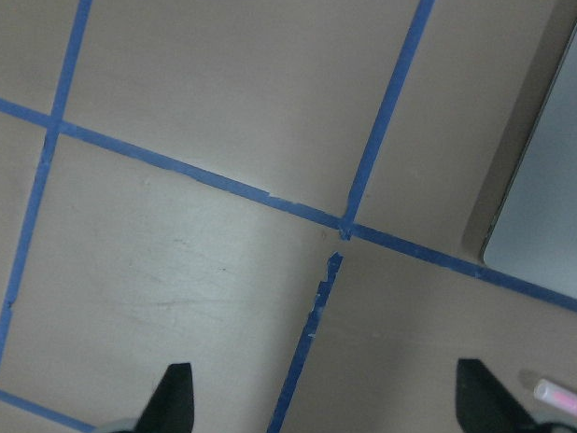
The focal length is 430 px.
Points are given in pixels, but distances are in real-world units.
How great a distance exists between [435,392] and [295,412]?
0.112 meters

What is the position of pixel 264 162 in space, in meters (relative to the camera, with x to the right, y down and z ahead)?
(-0.018, -0.041, 0.330)

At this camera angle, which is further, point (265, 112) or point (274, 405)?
point (274, 405)

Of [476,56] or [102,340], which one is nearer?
[476,56]

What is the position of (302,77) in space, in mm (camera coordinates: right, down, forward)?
(10, -103, 320)

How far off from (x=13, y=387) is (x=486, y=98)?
44.9 cm

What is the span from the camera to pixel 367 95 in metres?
0.318

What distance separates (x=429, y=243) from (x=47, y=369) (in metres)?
0.332

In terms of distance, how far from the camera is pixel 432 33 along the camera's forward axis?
0.309 meters

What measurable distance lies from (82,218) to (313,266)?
0.618 ft

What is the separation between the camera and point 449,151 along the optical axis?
1.041ft

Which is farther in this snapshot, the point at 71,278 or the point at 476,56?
the point at 71,278

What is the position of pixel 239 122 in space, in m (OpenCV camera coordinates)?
(-0.037, -0.071, 0.328)

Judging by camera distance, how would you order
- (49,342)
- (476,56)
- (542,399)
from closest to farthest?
(476,56)
(542,399)
(49,342)

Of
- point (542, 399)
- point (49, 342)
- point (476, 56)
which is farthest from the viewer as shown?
point (49, 342)

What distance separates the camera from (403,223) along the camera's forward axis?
0.326 metres

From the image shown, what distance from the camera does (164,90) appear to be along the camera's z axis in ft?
1.082

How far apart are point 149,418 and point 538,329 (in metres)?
0.312

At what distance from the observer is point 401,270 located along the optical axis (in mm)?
330

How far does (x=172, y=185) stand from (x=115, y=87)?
0.284ft

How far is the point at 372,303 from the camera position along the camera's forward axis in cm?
33.5

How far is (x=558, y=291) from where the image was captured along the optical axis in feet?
1.036

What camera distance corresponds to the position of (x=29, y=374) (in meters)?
0.368
